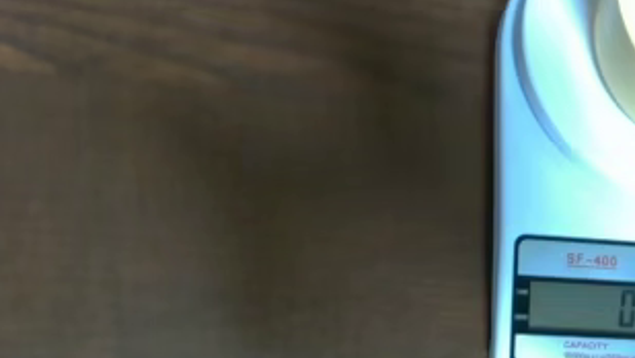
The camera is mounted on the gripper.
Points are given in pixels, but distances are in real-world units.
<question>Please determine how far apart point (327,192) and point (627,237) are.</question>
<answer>Roughly 0.131 m.</answer>
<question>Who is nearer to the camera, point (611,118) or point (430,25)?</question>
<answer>Point (611,118).</answer>
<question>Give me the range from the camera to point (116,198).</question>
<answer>Roughly 0.296 m.</answer>
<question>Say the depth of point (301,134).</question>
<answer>Roughly 0.307 m.</answer>
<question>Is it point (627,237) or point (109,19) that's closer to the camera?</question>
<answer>Point (627,237).</answer>
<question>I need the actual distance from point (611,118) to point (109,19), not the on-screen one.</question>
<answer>Roughly 0.226 m.</answer>
